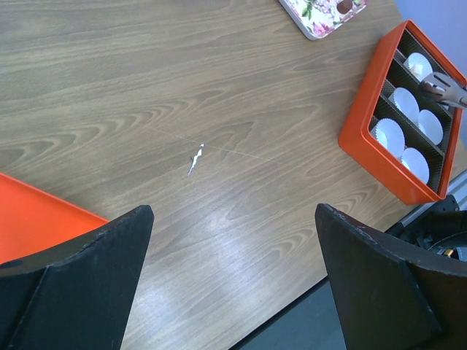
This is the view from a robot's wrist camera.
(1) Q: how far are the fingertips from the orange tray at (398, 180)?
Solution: 17.0 inches
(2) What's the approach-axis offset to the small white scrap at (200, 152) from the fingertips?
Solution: 7.2 inches
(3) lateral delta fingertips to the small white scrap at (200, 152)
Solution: 1.7 inches left
